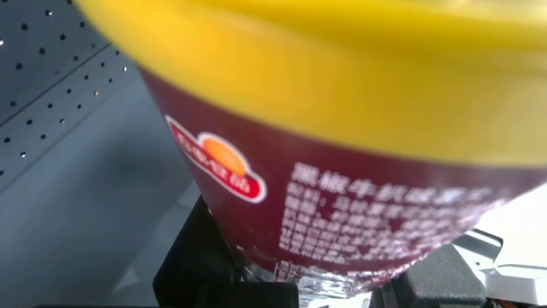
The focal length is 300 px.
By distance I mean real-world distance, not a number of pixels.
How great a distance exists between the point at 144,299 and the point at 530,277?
0.493 metres

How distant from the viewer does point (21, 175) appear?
30.3cm

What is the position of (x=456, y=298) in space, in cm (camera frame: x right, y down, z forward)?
(4.1, 3.3, 6.5)

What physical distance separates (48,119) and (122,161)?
84 mm

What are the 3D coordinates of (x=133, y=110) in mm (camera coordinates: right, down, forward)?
(-174, -54, 371)

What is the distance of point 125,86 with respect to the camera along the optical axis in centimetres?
39.1

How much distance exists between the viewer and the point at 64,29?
11.39 inches

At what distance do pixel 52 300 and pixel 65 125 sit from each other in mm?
182

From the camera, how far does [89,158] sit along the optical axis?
322mm

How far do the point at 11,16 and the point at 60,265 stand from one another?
0.212 metres

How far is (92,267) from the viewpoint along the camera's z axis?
26.0 centimetres

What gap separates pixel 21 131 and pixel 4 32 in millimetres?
91

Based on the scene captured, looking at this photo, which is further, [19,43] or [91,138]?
[91,138]

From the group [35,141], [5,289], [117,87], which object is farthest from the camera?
[117,87]

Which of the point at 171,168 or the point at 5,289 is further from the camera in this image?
the point at 171,168

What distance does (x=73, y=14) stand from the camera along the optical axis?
0.293 metres

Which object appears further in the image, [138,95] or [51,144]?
[138,95]

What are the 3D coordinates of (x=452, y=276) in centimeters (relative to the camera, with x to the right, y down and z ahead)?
(4.2, 2.9, 6.8)

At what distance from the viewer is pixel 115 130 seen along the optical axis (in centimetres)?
34.9

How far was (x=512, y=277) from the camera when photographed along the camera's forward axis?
1.312ft

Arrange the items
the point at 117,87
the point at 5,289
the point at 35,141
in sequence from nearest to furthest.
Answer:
1. the point at 5,289
2. the point at 35,141
3. the point at 117,87

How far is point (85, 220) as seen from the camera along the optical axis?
0.283 metres
